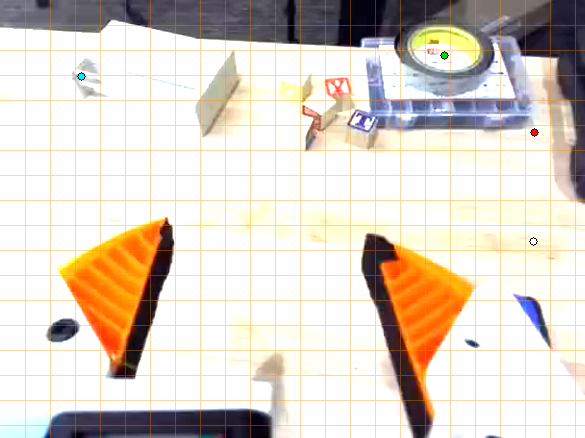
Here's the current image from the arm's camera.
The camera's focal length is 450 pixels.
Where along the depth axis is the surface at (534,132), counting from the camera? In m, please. 0.549 m.
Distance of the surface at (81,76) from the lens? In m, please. 0.545 m.
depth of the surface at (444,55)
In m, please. 0.563 m.
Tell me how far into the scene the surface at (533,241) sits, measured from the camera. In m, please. 0.474 m.
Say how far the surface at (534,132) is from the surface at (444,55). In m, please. 0.141 m.
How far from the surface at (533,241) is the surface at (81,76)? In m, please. 0.556 m.
